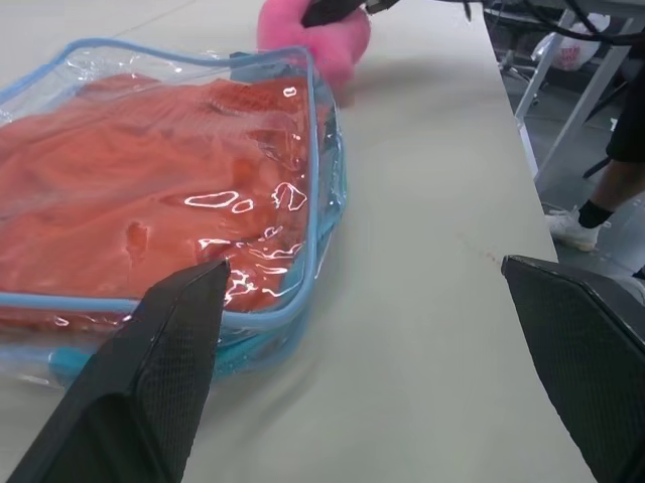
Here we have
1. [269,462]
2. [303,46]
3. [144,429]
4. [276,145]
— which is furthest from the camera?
[303,46]

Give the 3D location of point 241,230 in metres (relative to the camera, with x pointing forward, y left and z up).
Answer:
(0.143, 0.029, 0.004)

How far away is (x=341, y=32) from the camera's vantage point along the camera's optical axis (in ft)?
0.93

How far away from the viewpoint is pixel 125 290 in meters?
0.12

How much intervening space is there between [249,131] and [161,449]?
15.9 cm

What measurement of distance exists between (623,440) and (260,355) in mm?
103

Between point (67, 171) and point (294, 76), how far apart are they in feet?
0.44

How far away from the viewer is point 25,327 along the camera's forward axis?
4.61 inches

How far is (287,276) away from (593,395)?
0.307 ft

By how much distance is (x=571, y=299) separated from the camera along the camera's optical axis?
2.93 inches

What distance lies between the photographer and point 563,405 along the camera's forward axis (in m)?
0.08

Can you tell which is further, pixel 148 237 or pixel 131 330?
pixel 148 237

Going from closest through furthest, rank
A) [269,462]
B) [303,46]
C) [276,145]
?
[269,462]
[276,145]
[303,46]

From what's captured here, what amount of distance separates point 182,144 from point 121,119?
3.8 cm

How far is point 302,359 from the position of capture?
0.15 metres

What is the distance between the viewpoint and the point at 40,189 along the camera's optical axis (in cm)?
14.7

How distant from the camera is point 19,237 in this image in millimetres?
128

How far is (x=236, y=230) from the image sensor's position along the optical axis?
142 millimetres

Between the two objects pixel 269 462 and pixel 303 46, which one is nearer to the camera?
pixel 269 462

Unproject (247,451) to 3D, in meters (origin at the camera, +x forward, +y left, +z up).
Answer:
(0.123, 0.023, -0.065)

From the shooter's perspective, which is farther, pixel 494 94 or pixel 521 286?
pixel 494 94

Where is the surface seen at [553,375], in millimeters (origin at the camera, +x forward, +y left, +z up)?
(80, -47, -27)
